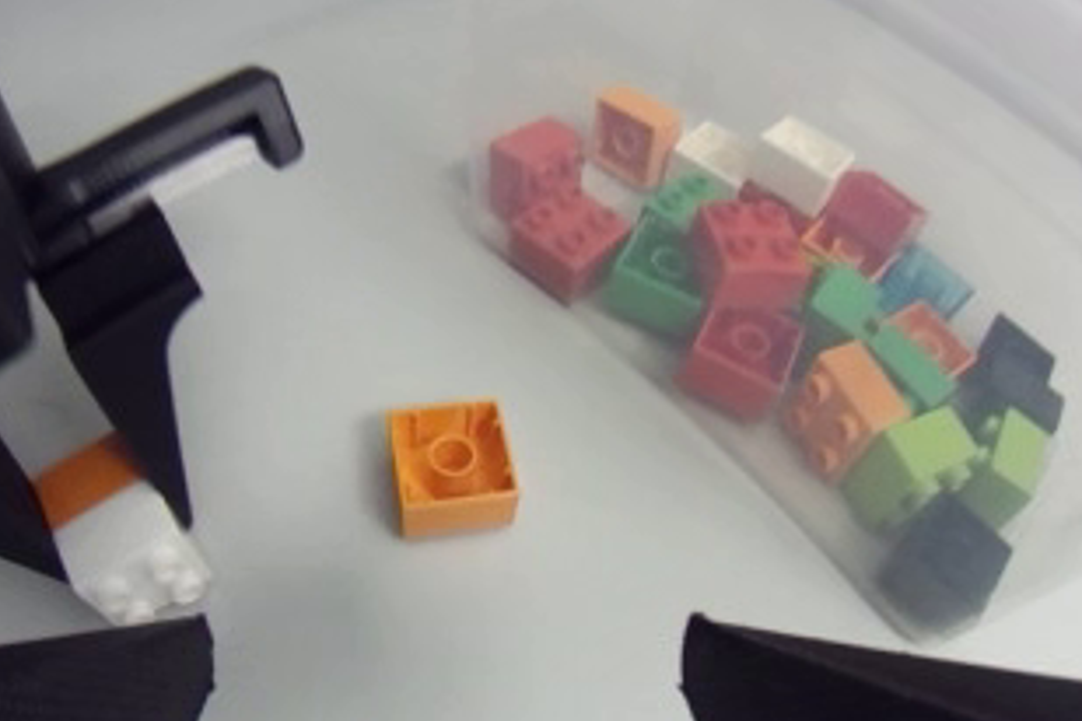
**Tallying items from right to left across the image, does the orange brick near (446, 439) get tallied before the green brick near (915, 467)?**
no

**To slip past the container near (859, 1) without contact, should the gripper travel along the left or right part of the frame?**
left

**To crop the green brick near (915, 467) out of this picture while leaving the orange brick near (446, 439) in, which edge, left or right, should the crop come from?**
right

